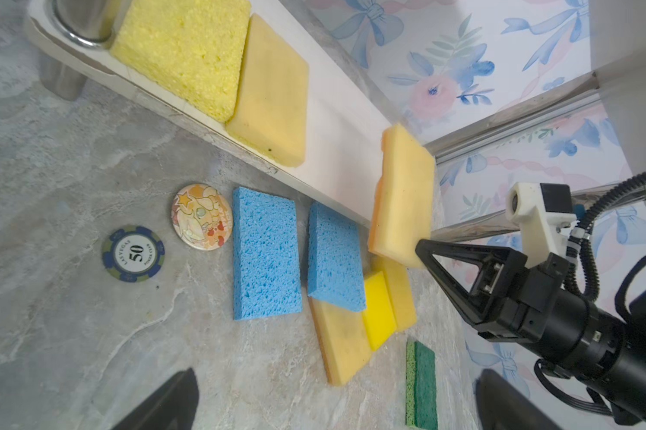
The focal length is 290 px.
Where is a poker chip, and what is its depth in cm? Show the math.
Location: (133, 252)
Edge pixels: (133, 225), (133, 282)
Size in pixels = 282 − 225 = 57 px
True size ≈ 4.0 cm
Distance = focal length × true size / size in pixels = 290 × 4.0 / 57 = 20.4 cm
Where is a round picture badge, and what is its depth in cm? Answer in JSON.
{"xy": [201, 217], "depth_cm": 25.9}
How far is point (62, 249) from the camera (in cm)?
18.8
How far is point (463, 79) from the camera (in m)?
0.701
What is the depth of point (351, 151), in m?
0.373
